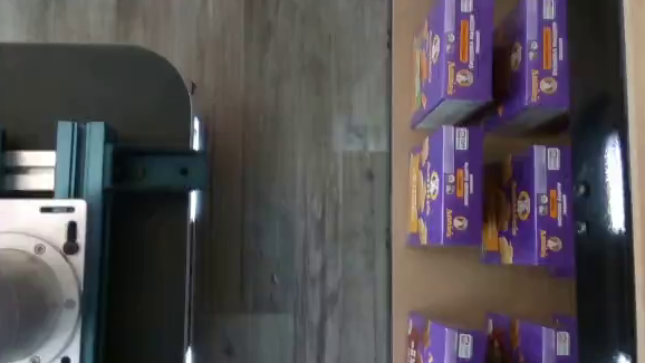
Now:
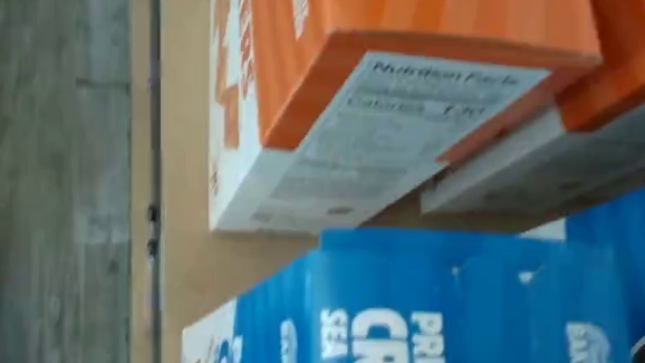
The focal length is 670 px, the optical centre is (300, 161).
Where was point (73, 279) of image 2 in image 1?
[332, 185]
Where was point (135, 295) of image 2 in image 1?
[396, 207]
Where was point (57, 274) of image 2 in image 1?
[318, 179]
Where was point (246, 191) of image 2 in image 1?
out of view
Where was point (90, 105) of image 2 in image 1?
[347, 11]
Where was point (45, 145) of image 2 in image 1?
[305, 52]
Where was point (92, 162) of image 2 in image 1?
[348, 70]
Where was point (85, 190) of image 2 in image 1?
[342, 98]
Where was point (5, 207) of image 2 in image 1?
[270, 112]
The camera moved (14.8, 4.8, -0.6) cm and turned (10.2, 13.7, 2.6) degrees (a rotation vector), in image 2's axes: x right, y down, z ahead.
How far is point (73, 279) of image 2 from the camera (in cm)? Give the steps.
Match in image 1: (332, 185)
Lens distortion: small
With the camera's turn undone = (332, 185) rotated by (-10.2, -13.7, -2.6) degrees = (173, 311)
Parallax in x = 173 − 73 = 100 px
Pixels from centre = 173 − 300 = -127 px
Depth = (focal length × move right − pixels from centre × move ahead) / parallax = (670 × 14.8 − (-127) × (-0.6)) / 100 = (9916 − 76.2) / 100 = 9839.8 / 100 = 98.4 cm
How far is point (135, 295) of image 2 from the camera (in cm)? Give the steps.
Match in image 1: (396, 207)
Lens distortion: small
With the camera's turn undone = (396, 207) rotated by (-10.2, -13.7, -2.6) degrees = (240, 329)
Parallax in x = 240 − 135 = 105 px
Pixels from centre = 240 − 300 = -60 px
Depth = (focal length × move right − pixels from centre × move ahead) / parallax = (670 × 14.8 − (-60) × (-0.6)) / 105 = (9916 − 36) / 105 = 9880 / 105 = 94.1 cm
